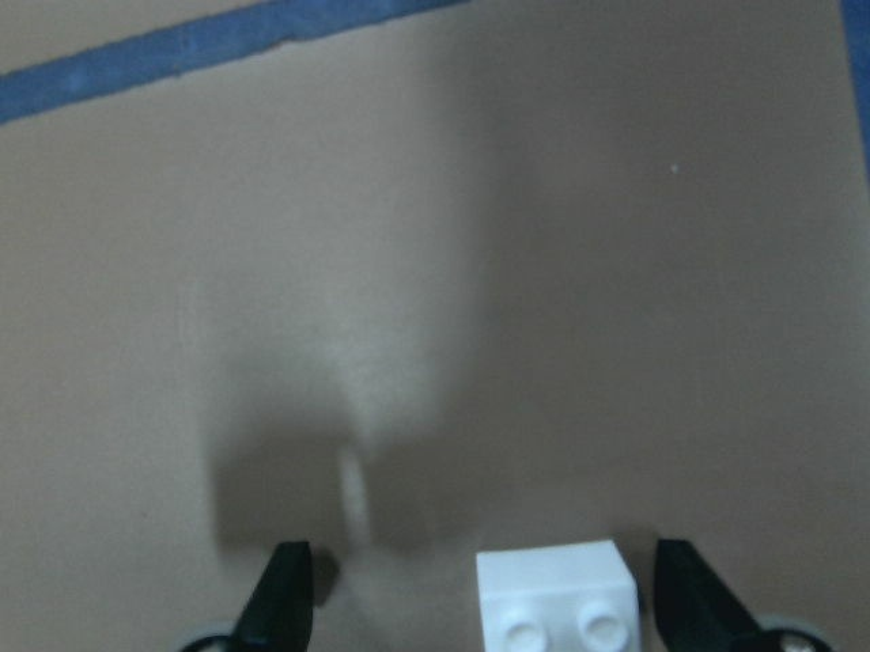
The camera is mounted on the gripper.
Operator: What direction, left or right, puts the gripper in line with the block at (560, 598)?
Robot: right
